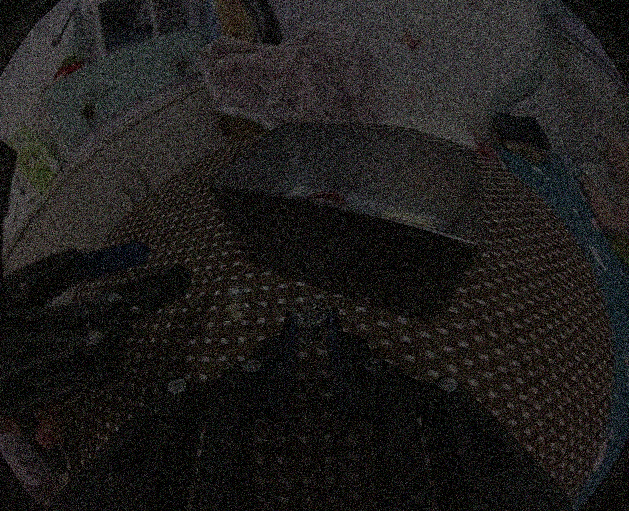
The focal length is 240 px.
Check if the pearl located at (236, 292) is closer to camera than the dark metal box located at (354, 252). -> nope
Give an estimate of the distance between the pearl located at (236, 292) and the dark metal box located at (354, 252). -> 8.5 centimeters
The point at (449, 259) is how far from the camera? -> 8.7 centimeters
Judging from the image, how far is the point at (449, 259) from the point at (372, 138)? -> 11.1 centimeters
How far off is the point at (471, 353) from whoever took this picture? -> 11.5 centimeters
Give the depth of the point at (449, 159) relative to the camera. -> 13.6 centimeters
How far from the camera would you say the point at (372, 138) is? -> 15.5 centimeters
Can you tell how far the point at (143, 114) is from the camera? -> 56.5 centimeters
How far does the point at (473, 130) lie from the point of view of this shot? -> 107.9 centimeters
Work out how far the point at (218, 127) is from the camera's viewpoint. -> 88.8 centimeters
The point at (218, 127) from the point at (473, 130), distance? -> 142.4 centimeters
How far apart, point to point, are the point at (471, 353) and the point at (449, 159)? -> 12.6 centimeters
